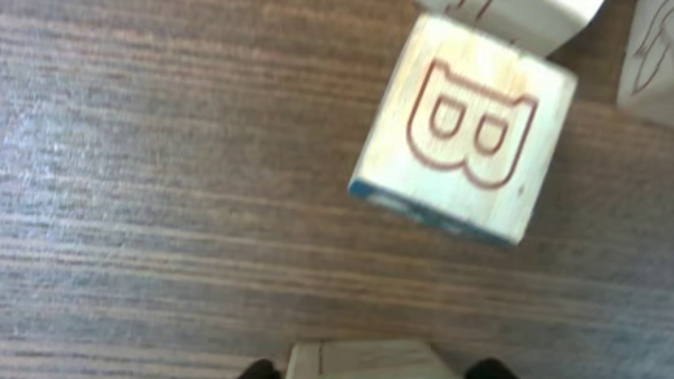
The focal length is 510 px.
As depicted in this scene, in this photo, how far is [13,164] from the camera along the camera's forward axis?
0.362ft

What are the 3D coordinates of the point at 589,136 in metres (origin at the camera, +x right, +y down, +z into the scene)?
(0.059, -0.012, 0.113)

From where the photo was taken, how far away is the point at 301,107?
0.113 m

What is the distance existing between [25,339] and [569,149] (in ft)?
0.408

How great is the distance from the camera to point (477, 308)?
10.9cm

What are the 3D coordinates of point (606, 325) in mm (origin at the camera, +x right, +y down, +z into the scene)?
(62, 31, 109)

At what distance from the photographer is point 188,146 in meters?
0.111

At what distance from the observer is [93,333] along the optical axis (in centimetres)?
10.7

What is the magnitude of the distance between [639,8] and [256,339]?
115 millimetres

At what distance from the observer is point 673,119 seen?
0.109 metres

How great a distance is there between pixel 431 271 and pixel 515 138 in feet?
0.129

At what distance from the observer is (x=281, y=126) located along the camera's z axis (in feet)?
0.368

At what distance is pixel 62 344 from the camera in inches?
4.22

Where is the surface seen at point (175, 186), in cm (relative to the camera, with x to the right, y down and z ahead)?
(-3.4, -0.1, 11.1)

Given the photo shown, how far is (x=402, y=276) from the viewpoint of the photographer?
0.110m

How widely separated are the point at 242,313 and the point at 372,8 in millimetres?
73

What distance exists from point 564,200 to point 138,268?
9.5 cm
